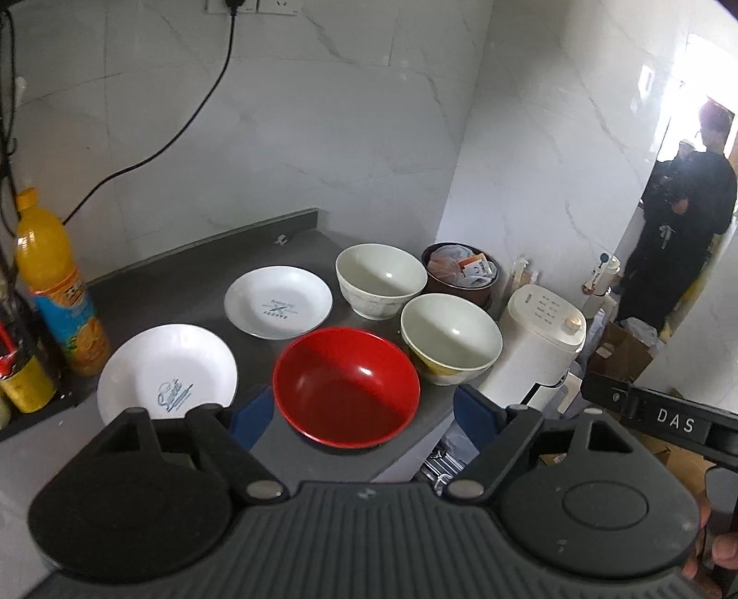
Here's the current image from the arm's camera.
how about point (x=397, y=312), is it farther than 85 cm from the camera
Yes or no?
No
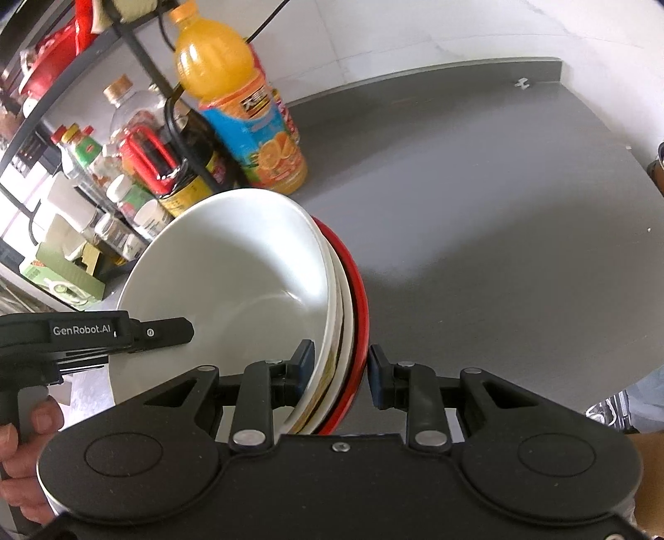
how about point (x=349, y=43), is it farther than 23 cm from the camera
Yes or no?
Yes
